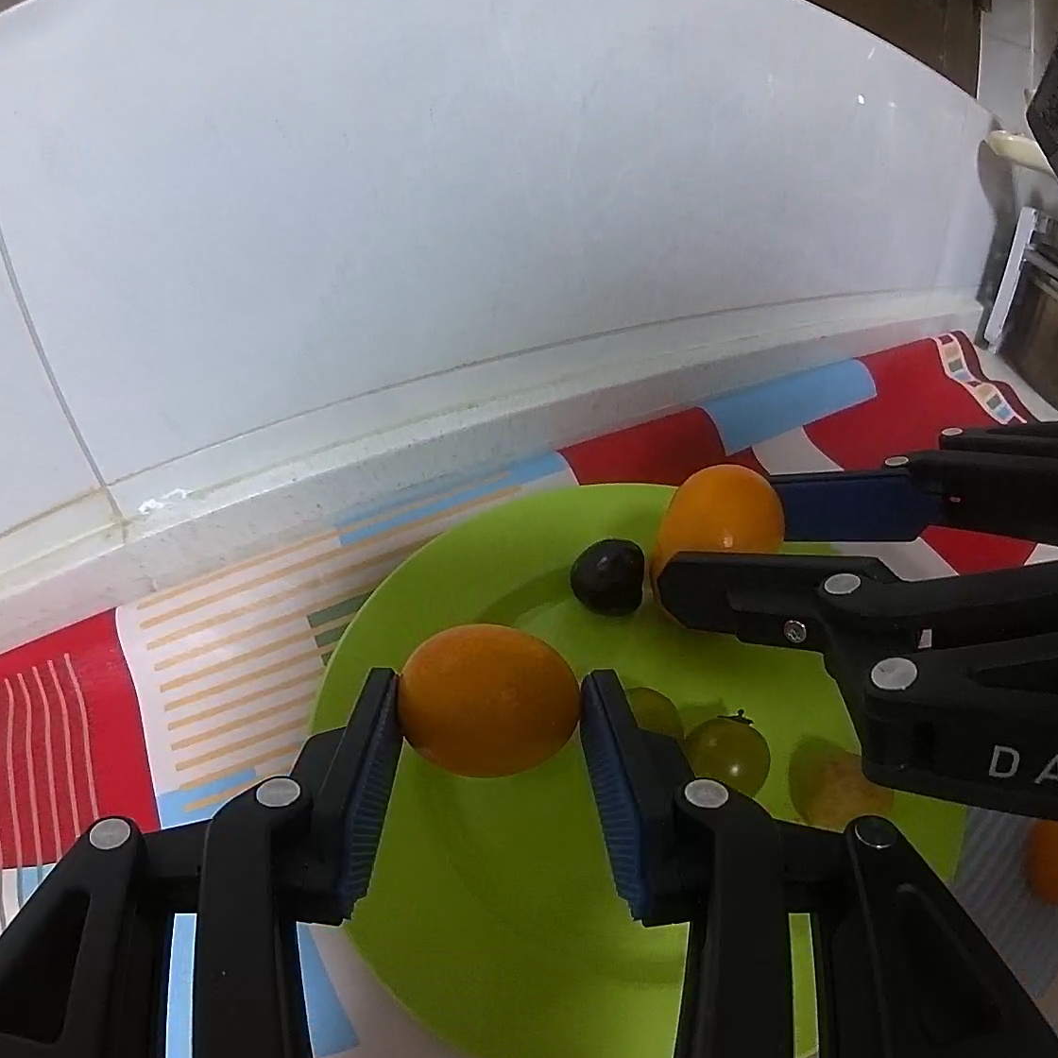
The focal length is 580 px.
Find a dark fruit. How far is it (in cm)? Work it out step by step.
Location: (607, 577)
Endpoints: (607, 538), (607, 616)
Span in pixels = 616 − 538 = 78 px
True span ≈ 2.7 cm
Distance from the camera = focal length × true span ÷ span in pixels = 580 × 2.7 ÷ 78 = 20.1 cm
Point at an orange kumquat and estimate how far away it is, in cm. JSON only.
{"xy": [489, 700], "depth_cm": 10.3}
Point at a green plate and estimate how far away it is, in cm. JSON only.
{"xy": [499, 889], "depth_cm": 14.1}
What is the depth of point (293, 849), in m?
0.067
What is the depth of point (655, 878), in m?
0.065
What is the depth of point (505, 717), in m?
0.103
